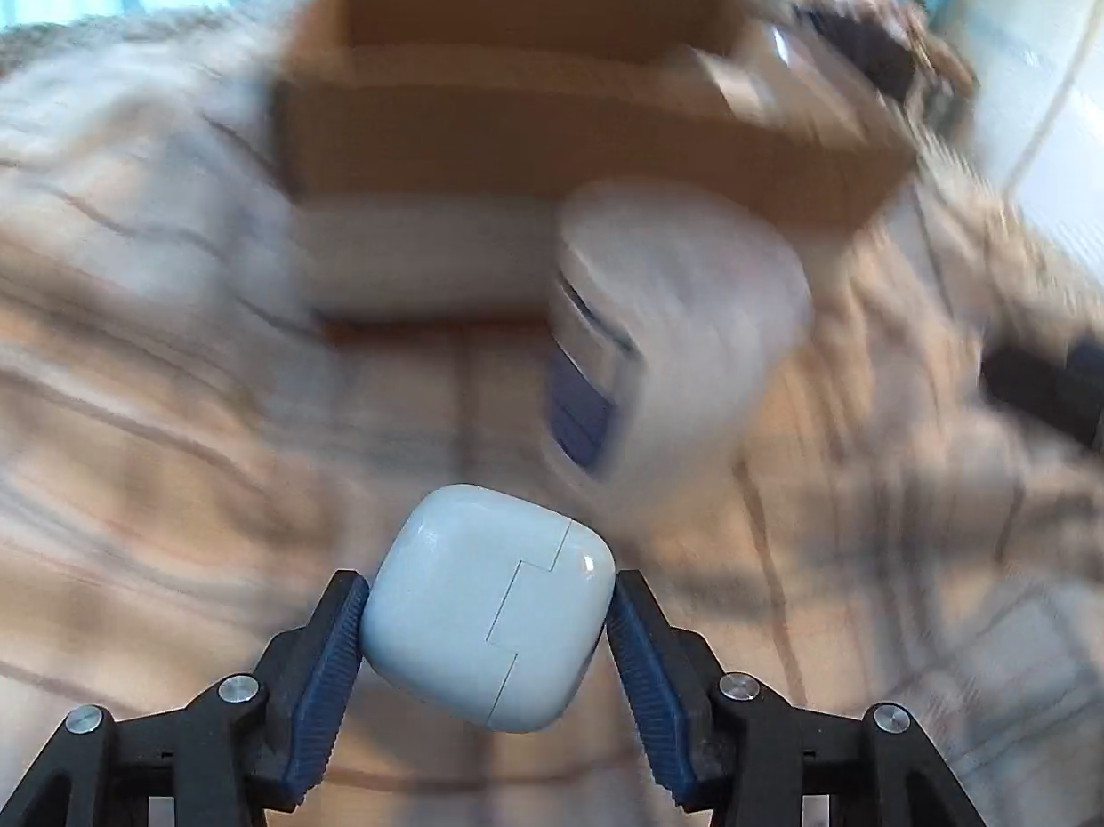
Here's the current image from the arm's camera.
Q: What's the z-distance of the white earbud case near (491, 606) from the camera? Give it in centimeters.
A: That's 10.2 centimeters.
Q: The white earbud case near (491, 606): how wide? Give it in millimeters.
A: roughly 46 millimeters
